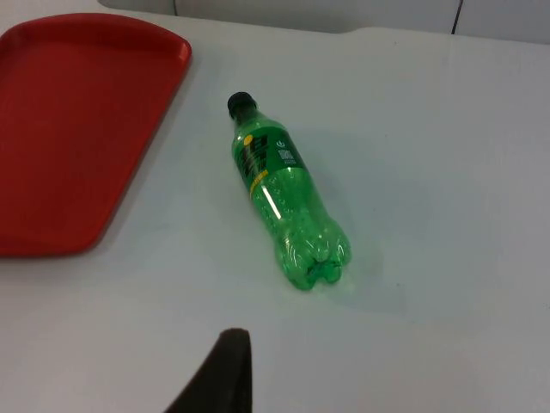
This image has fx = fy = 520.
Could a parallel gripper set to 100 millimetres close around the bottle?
yes
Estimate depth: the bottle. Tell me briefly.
Somewhere near 437 millimetres.
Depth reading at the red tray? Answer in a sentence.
The camera is 650 millimetres from the red tray.
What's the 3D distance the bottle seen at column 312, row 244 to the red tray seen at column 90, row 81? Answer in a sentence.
That's roughly 385 millimetres.
